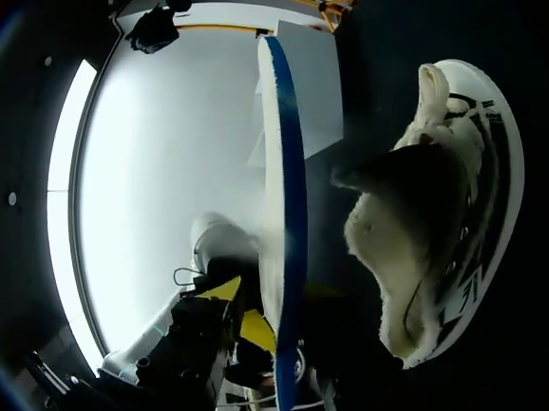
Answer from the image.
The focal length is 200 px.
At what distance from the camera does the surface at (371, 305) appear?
about 22.0 centimeters

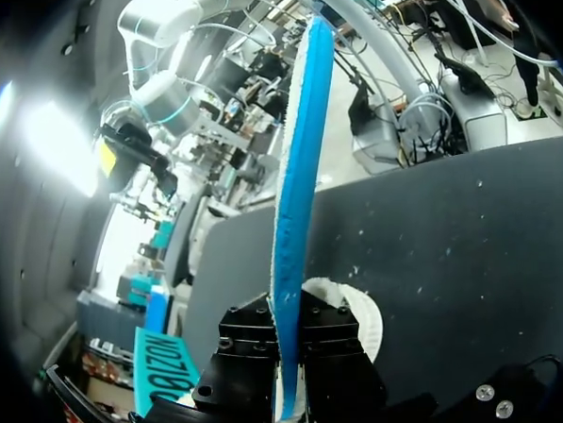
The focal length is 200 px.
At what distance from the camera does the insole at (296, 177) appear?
about 5.7 centimeters

